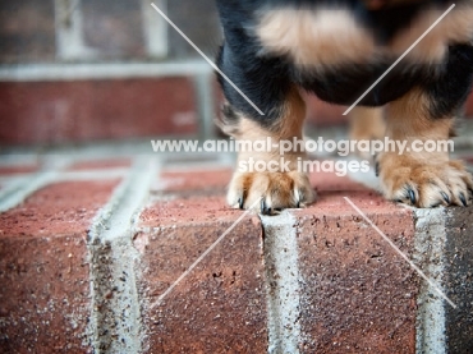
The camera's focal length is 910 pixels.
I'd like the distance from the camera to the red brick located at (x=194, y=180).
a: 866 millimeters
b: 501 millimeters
b
